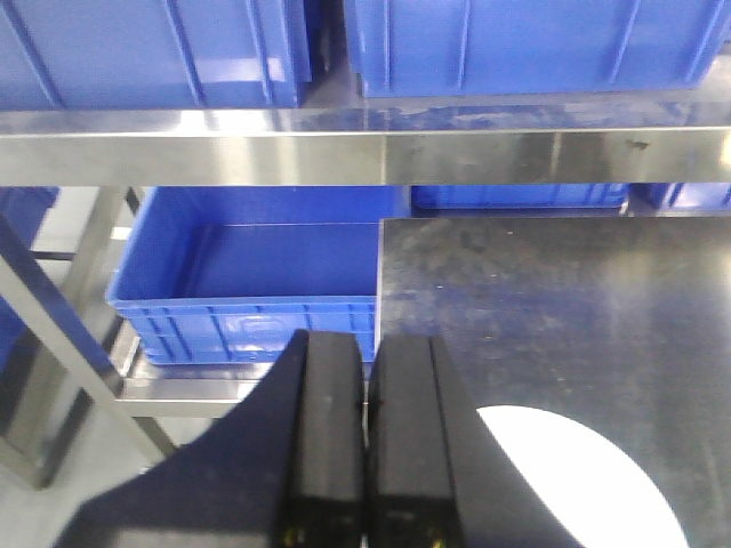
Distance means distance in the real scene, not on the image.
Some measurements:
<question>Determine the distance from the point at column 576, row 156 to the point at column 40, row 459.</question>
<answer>134.4 cm.</answer>
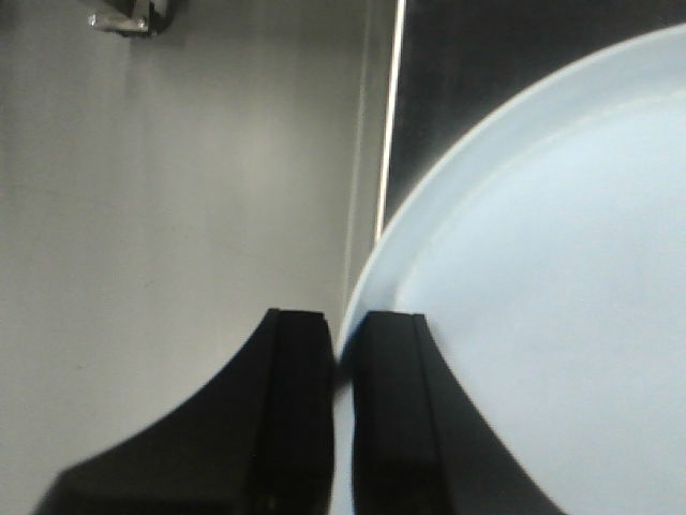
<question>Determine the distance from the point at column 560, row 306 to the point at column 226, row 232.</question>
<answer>85.0 cm.</answer>
